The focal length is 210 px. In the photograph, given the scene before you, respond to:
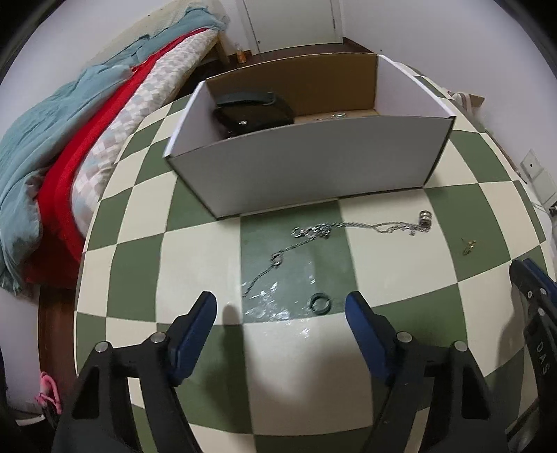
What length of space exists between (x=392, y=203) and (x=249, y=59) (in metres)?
2.112

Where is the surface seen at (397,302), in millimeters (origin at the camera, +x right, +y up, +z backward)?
(72, -40, -113)

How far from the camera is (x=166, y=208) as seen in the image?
0.182m

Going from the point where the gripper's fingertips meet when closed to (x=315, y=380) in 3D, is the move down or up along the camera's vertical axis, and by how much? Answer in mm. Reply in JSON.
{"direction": "down", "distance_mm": 49}

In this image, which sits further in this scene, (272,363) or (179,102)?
(179,102)

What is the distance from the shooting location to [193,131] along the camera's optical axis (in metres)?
0.132

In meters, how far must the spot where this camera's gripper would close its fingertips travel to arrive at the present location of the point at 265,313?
0.016

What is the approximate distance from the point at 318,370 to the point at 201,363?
0.076 meters

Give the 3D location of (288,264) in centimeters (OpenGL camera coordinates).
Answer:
(0.5, -1.8, -13.8)

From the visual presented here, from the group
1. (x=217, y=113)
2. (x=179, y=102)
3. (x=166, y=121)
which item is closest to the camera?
(x=217, y=113)

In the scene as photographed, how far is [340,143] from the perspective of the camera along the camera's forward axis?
105mm

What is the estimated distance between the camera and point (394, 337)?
0.232 ft

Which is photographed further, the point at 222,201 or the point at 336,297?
the point at 222,201

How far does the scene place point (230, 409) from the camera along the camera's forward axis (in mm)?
101

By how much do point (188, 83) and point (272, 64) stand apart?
200.3 centimetres

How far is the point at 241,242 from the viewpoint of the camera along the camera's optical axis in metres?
0.151

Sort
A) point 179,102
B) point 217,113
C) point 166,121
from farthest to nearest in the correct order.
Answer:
point 179,102 → point 166,121 → point 217,113

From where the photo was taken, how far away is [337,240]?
0.452 ft

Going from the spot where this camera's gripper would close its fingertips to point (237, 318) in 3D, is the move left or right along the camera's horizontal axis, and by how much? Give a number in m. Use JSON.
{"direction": "left", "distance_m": 0.027}

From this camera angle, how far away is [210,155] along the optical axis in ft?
0.348

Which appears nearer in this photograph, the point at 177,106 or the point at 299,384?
the point at 299,384

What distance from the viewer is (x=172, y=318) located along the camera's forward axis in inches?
5.30

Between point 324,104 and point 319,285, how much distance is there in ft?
0.587

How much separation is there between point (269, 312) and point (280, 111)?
0.157 metres

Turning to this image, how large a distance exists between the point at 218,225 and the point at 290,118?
0.114m

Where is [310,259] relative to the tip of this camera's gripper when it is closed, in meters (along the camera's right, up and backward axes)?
(0.020, 0.020, -0.006)

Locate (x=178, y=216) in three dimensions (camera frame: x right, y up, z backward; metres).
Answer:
(-0.090, 0.017, -0.174)
